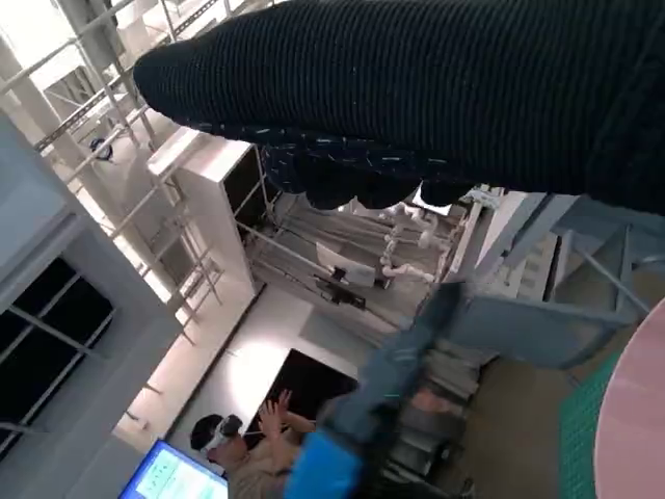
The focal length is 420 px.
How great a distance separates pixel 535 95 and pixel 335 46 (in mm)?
33

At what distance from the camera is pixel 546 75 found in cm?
6.1

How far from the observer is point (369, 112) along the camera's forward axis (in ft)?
0.238

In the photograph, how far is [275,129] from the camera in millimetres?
82

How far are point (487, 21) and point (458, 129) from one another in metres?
0.016

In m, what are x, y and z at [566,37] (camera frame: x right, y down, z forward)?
(0.033, -0.030, 0.059)

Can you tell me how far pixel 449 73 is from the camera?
0.217 ft

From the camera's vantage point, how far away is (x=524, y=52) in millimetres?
62

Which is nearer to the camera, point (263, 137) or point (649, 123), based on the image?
point (649, 123)

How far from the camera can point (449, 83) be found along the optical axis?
0.218 ft

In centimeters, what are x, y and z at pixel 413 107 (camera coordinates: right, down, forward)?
(1.4, -2.3, 7.0)

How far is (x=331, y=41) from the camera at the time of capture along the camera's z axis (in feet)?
0.231

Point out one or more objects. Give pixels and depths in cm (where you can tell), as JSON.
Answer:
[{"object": "person", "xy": [272, 453]}, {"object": "glove", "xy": [416, 94], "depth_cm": 6.9}]

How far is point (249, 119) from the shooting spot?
0.081 m

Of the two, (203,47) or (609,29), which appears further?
(203,47)

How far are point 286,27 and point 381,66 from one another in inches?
0.75
